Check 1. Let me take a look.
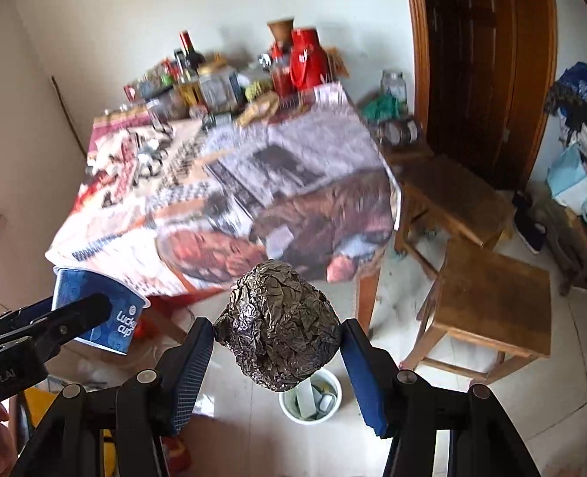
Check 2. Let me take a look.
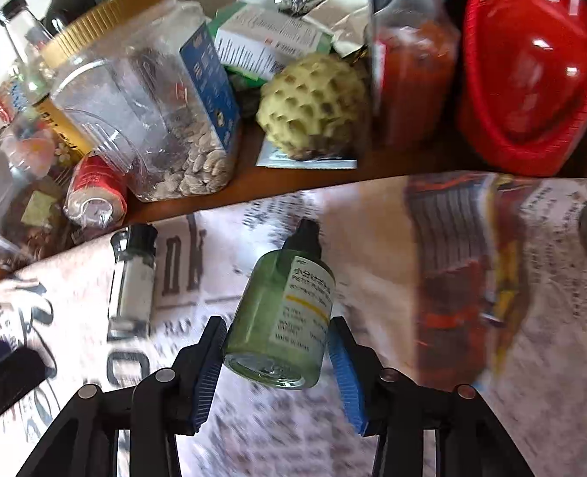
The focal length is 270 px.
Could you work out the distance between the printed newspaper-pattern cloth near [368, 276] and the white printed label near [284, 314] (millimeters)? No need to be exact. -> about 58 mm
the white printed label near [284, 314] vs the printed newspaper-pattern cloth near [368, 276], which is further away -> the printed newspaper-pattern cloth
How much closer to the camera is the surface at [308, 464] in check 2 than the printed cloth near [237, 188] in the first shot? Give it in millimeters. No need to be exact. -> 323 mm
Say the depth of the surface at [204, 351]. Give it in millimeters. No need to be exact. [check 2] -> about 89 mm
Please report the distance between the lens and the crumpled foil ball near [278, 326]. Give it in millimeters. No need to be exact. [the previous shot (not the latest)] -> about 99 mm
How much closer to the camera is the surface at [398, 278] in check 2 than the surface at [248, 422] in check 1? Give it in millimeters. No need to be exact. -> 638 mm
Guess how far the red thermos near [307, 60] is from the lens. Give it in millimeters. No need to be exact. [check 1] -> about 538 mm
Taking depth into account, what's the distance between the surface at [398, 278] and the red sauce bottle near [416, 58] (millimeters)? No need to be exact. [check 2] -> about 161 mm
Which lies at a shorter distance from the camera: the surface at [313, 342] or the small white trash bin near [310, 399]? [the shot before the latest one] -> the surface at [313, 342]
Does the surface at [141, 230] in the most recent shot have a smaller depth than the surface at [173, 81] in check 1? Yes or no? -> yes
